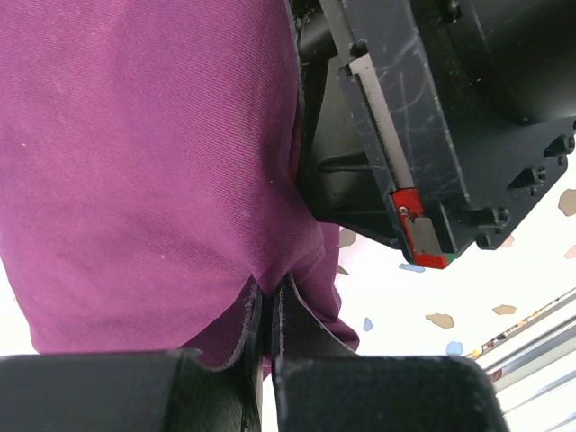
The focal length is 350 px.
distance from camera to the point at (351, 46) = 74 mm
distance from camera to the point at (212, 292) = 164 mm
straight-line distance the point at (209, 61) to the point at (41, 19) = 87 mm
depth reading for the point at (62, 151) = 162 mm
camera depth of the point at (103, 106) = 151 mm
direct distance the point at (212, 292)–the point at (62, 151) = 96 mm
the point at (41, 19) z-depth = 139 mm
